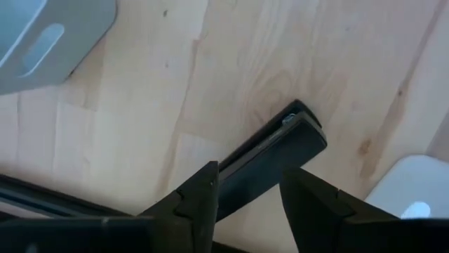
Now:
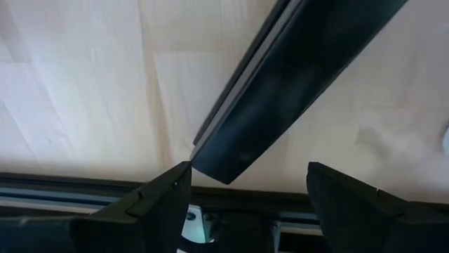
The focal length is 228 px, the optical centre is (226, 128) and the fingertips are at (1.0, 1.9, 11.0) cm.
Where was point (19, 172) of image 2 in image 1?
[29, 182]
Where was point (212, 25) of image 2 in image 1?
[222, 129]
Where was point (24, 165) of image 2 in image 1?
[38, 177]
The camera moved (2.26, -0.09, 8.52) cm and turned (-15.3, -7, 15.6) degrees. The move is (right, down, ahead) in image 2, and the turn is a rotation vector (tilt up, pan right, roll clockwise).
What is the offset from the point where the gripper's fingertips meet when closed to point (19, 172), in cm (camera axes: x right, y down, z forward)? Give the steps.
In image 1: (29, 182)
Lens distortion: small
Corrected for the turn = (29, 182) rotated by (15.3, 7, -15.6) degrees = (92, 159)
Shift in x = 92 - 19 = 73 px
Pixels from centre = 92 - 226 = -134 px
Depth = (focal length * move right - pixels from centre * move ahead) / shift = (228 * 2.26 - (-134) * 8.52) / 73 = (515.28 - (-1141.68)) / 73 = 1656.96 / 73 = 22.7 cm
Right of the camera: about -20.9 cm
Down from the camera: about 4.4 cm
Offset = (right, down, depth) - fingertips = (-20.9, 4.4, 22.7) - (1.0, 1.9, 11.0) = (-21.9, 2.5, 11.7) cm
Would closing now pinch that exact spot? no
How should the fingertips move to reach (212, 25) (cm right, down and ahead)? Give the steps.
In image 1: (222, 129)
Lens distortion: small
Corrected for the turn = (222, 129) rotated by (15.3, 7, -15.6) degrees = (242, 64)
Shift in y = 64 - 25 = 39 px
Pixels from centre = 64 - 128 = -64 px
Depth = (focal length * move down - pixels from centre * move ahead) / shift = (228 * (-0.09) - (-64) * 8.52) / 39 = (-20.52 - (-545.28)) / 39 = 524.76 / 39 = 13.5 cm
Right of the camera = (x - centre x) * depth / focal length = (212 - 226) * 13.5 / 228 = -0.8 cm
Down from the camera = (y - centre y) * depth / focal length = (25 - 128) * 13.5 / 228 = -6.1 cm
Offset = (right, down, depth) - fingertips = (-0.8, -6.1, 13.5) - (1.0, 1.9, 11.0) = (-1.8, -8.0, 2.5) cm
Would closing now pinch that exact spot? no
